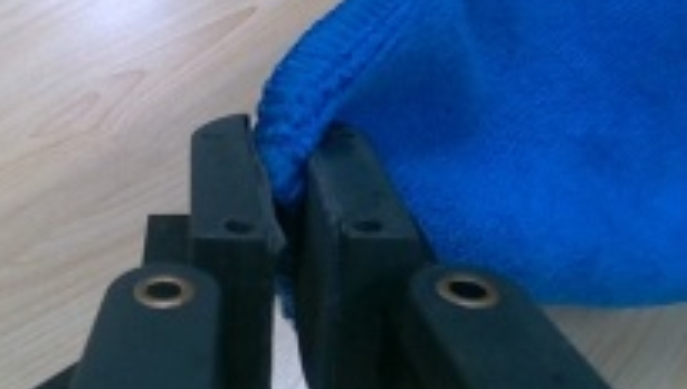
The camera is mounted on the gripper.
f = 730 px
Work out how far pixel (464, 11) is from the camera's viewpoint. Measure in cm. Reply in plain English.
In camera coordinates, pixel (464, 11) has a depth of 17.7 centimeters.
how much behind pixel (447, 129) is pixel (638, 182)
Measure in cm. Reply in plain English.
From the camera, pixel (638, 182) is more distant than pixel (447, 129) by 4.4 centimeters.
What distance is pixel (410, 35) from the camera at in cm? Reply in plain English.
From the lens, pixel (410, 35) is about 15.3 centimeters away.
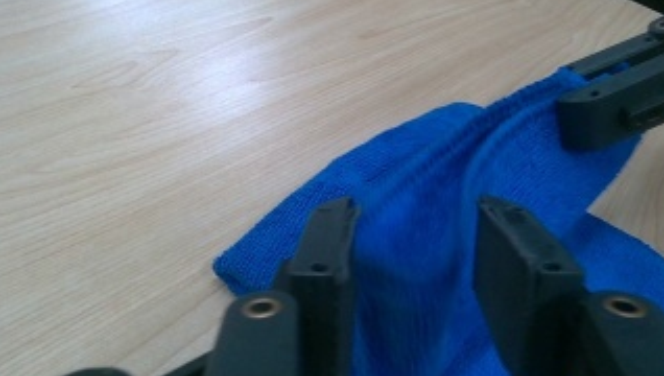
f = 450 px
Work out how far pixel (234, 84) is from the camera's viewpoint. Measure in cm. Reply in plain English.
In camera coordinates, pixel (234, 84) has a depth of 26.7 centimeters.
how much behind pixel (184, 203) is pixel (117, 109)
Measure in cm. Reply in plain English.
From the camera, pixel (117, 109) is more distant than pixel (184, 203) by 3.8 centimeters.
What distance is pixel (13, 276) from the camera at in cm? Reply in plain English.
From the lens, pixel (13, 276) is about 17.6 centimeters away.
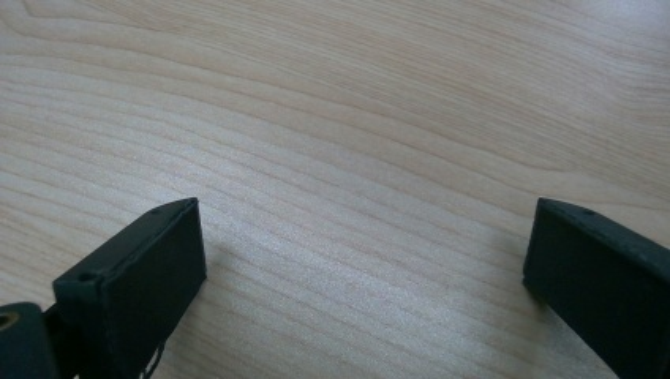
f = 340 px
Work out how far pixel (563, 360) is from the camera's viewpoint. Measure in cm. Reply in plain English.
In camera coordinates, pixel (563, 360) has a depth of 8.7 centimeters.
What distance is pixel (647, 202) from the camera at in cm? Reply in plain English.
From the lens, pixel (647, 202) is about 10.7 centimeters away.
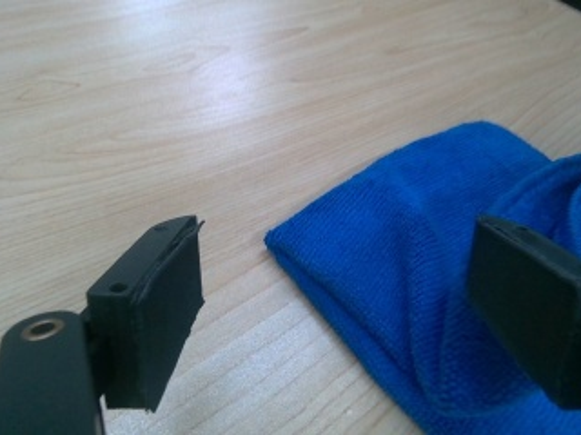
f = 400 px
Work out how far pixel (184, 29) is from the camera's viewpoint. Measure in cm. Reply in plain English.
In camera coordinates, pixel (184, 29) has a depth of 27.3 centimeters.
What distance is pixel (569, 292) from the camera at in cm? Reply in plain English.
From the lens, pixel (569, 292) is about 6.8 centimeters away.
